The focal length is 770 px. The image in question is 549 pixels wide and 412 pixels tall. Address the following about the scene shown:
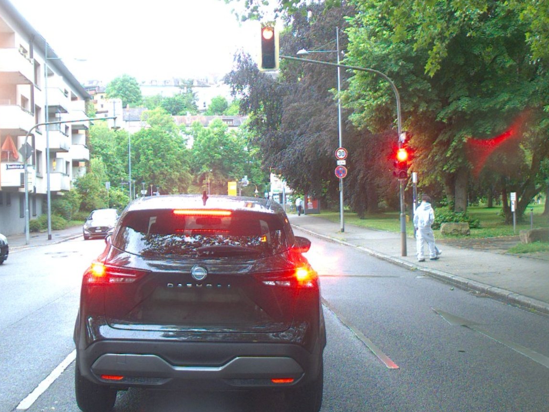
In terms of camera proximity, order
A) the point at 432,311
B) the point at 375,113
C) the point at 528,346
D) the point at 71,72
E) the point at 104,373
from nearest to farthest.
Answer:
the point at 104,373 → the point at 528,346 → the point at 432,311 → the point at 375,113 → the point at 71,72

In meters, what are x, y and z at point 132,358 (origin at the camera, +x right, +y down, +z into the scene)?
(-0.92, 0.93, 4.92)

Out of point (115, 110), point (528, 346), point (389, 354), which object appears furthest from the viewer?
point (115, 110)

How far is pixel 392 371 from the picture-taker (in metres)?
7.45

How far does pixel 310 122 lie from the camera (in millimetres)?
56209

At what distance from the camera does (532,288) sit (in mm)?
13810

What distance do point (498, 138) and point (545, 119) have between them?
9.10 feet

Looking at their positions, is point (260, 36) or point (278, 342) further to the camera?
point (260, 36)

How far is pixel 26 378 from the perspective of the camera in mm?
6888

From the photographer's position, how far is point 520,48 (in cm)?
3293

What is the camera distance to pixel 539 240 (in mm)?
22198

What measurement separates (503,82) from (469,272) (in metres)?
20.2

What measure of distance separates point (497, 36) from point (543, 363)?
25.1m

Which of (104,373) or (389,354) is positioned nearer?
(104,373)

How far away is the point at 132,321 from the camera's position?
5.05 meters

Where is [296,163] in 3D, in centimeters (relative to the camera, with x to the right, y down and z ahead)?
(159, -293, 5537)

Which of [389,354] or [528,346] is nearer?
[389,354]

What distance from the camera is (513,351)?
337 inches

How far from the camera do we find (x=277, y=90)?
6394 centimetres

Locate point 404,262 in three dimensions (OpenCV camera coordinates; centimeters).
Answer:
(362, 148, 2160)

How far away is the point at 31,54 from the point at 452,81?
26.3 m

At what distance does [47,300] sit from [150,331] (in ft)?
27.5

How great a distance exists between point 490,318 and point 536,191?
27728 mm
